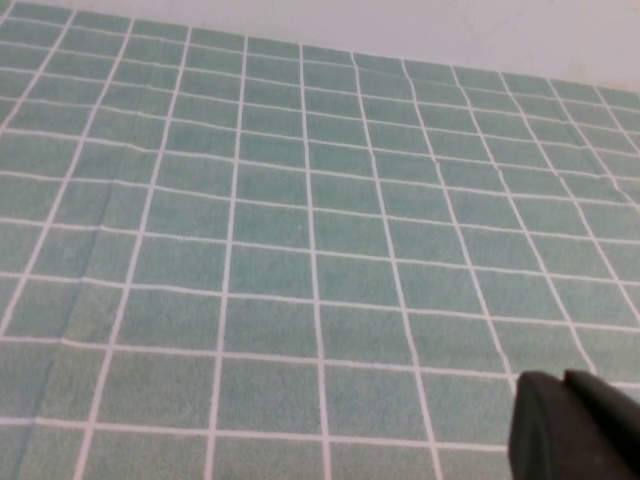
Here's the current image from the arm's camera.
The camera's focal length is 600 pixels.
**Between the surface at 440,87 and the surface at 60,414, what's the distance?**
402 millimetres

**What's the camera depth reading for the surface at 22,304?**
277 millimetres

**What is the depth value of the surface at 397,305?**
321 millimetres

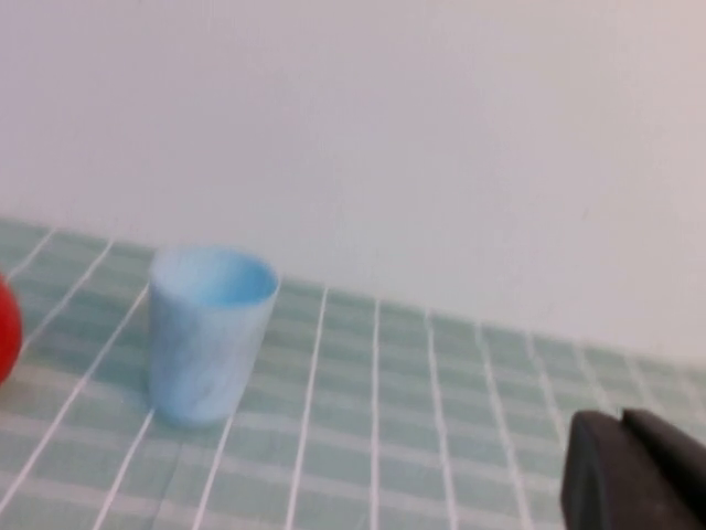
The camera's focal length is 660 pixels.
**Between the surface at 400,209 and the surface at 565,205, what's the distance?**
135 millimetres

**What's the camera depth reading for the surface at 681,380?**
579 millimetres

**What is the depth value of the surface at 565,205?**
554 millimetres

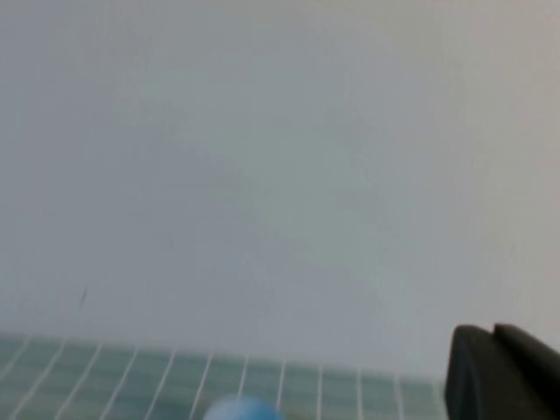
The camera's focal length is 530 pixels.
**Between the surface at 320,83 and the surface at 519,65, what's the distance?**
184 millimetres

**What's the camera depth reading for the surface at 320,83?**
517 millimetres

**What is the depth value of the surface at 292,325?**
647 millimetres

